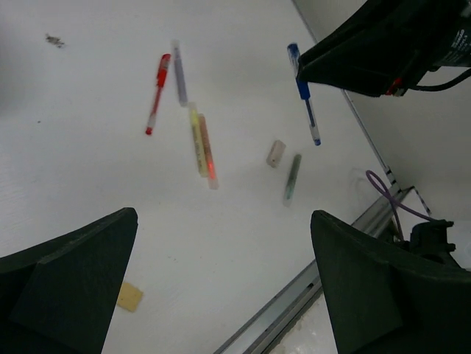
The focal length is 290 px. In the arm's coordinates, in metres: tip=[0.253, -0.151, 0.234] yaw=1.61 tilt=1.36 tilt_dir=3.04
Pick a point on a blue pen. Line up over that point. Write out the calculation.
Blue pen: at (293, 51)
Spot straight below the gripper: (116, 267)
Error right in the picture ≈ 0.079 m
Error up in the picture ≈ 0.176 m
Picture right, in the arm's axes = (cos(yaw), sin(yaw)) = (cos(1.61), sin(1.61)) = (-0.039, 0.999)
Picture up, in the arm's axes = (-sin(yaw), cos(yaw)) = (-0.999, -0.039)
Move = error right × picture right + error up × picture up = 0.079 × (-0.039, 0.999) + 0.176 × (-0.999, -0.039) = (-0.179, 0.072) m
New position = tip + move = (0.253, -0.151) + (-0.179, 0.072) = (0.074, -0.079) m
Length of the move = √((-0.179)² + 0.072²) = 0.193 m
Lined up before the move (within 0.02 m)? 0.193 ≥ 0.02, so no
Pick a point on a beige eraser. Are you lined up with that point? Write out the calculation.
Beige eraser: at (129, 296)
Spot straight below the gripper: (116, 267)
Error right in the picture ≈ 0.016 m
Error up in the picture ≈ -0.031 m
Picture right, in the arm's axes = (cos(yaw), sin(yaw)) = (cos(1.61), sin(1.61)) = (-0.039, 0.999)
Picture up, in the arm's axes = (-sin(yaw), cos(yaw)) = (-0.999, -0.039)
Move = error right × picture right + error up × picture up = 0.016 × (-0.039, 0.999) + (-0.031) × (-0.999, -0.039) = (0.030, 0.017) m
New position = tip + move = (0.253, -0.151) + (0.030, 0.017) = (0.283, -0.134) m
Length of the move = √(0.030² + 0.017²) = 0.034 m
Lined up (within 0.02 m)? 0.034 ≥ 0.02, so no
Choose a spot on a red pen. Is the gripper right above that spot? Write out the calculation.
Red pen: at (164, 64)
Spot straight below the gripper: (116, 267)
Error right in the picture ≈ 0.016 m
Error up in the picture ≈ 0.301 m
Picture right, in the arm's axes = (cos(yaw), sin(yaw)) = (cos(1.61), sin(1.61)) = (-0.039, 0.999)
Picture up, in the arm's axes = (-sin(yaw), cos(yaw)) = (-0.999, -0.039)
Move = error right × picture right + error up × picture up = 0.016 × (-0.039, 0.999) + 0.301 × (-0.999, -0.039) = (-0.301, 0.004) m
New position = tip + move = (0.253, -0.151) + (-0.301, 0.004) = (-0.048, -0.147) m
Length of the move = √((-0.301)² + 0.004²) = 0.301 m
Lined up (within 0.02 m)? 0.301 ≥ 0.02, so no
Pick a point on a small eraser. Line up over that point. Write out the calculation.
Small eraser: at (274, 158)
Spot straight below the gripper: (116, 267)
Error right in the picture ≈ 0.227 m
Error up in the picture ≈ 0.199 m
Picture right, in the arm's axes = (cos(yaw), sin(yaw)) = (cos(1.61), sin(1.61)) = (-0.039, 0.999)
Picture up, in the arm's axes = (-sin(yaw), cos(yaw)) = (-0.999, -0.039)
Move = error right × picture right + error up × picture up = 0.227 × (-0.039, 0.999) + 0.199 × (-0.999, -0.039) = (-0.208, 0.219) m
New position = tip + move = (0.253, -0.151) + (-0.208, 0.219) = (0.045, 0.068) m
Length of the move = √((-0.208)² + 0.219²) = 0.302 m
Lined up before the move (within 0.02 m)? 0.302 ≥ 0.02, so no
